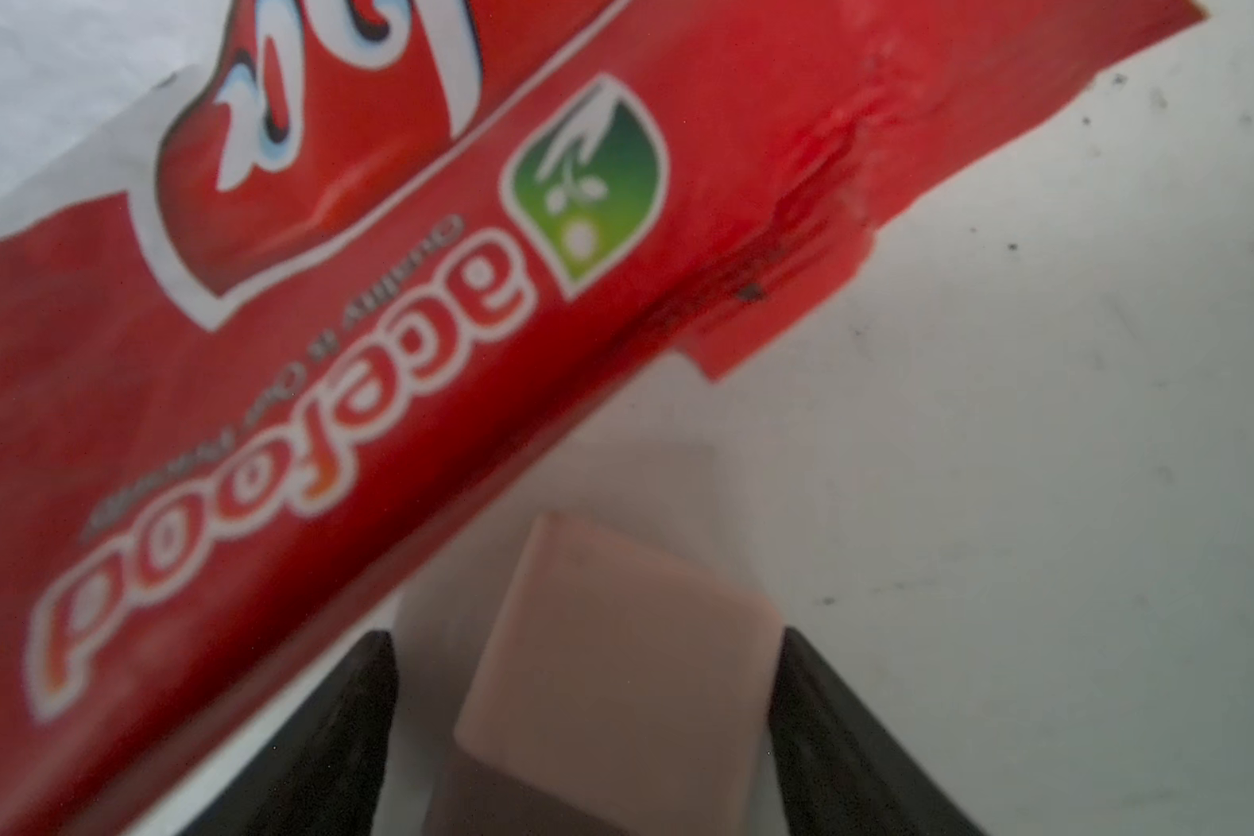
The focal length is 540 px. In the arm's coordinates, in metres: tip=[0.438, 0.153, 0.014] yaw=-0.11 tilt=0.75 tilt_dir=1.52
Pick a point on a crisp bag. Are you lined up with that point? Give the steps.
Crisp bag: at (831, 36)
Going straight down, the gripper lands at: (578, 650)
Error right in the picture ~ 0.031 m
Error up in the picture ~ 0.069 m
Picture right, in the arm's axes = (cos(yaw), sin(yaw)) = (cos(-0.11), sin(-0.11)) = (0.994, -0.110)
Picture up, in the arm's axes = (-sin(yaw), cos(yaw)) = (0.110, 0.994)
Move = error right * picture right + error up * picture up = 0.031 * (0.994, -0.110) + 0.069 * (0.110, 0.994) = (0.038, 0.065) m
New position = tip + move = (0.438, 0.153) + (0.038, 0.065) = (0.476, 0.218) m
Distance to move = sqrt(0.038**2 + 0.065**2) = 0.075 m
Lined up (within 0.02 m)? 0.075 >= 0.02, so no
